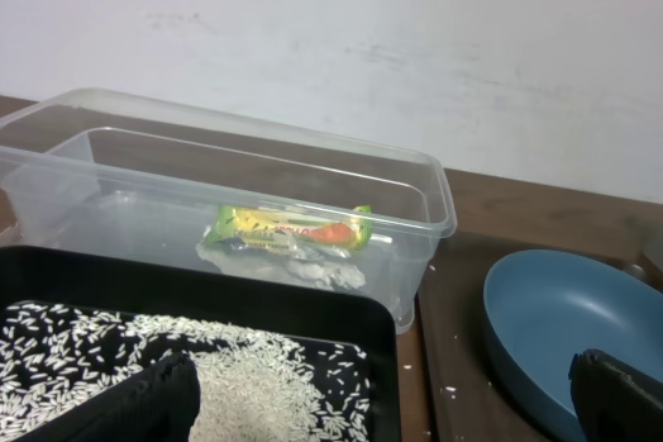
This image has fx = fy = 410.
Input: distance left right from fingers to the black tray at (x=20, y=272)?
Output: 0.239 m left
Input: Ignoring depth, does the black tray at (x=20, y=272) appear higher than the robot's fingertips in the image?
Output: Yes
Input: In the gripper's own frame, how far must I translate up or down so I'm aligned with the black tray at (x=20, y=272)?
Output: 0.073 m down
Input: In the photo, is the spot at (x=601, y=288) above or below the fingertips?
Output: Above
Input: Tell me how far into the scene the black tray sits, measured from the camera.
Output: Approximately 0.269 m
